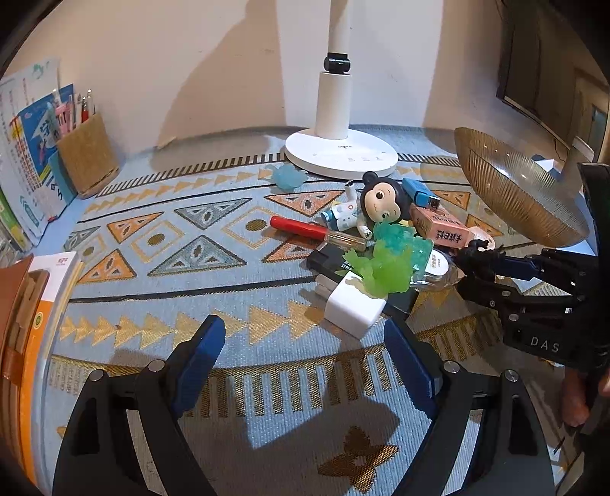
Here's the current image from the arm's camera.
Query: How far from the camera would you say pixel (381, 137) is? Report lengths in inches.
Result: Around 14.3in.
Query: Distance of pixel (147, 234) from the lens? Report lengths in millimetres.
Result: 195mm or so.
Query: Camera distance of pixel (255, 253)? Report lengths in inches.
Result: Somewhere near 7.1in.
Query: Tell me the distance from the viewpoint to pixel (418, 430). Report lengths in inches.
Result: Close to 3.7in.
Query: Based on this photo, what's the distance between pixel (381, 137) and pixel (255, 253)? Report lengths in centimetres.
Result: ~32.8cm
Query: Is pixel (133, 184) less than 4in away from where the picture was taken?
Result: No
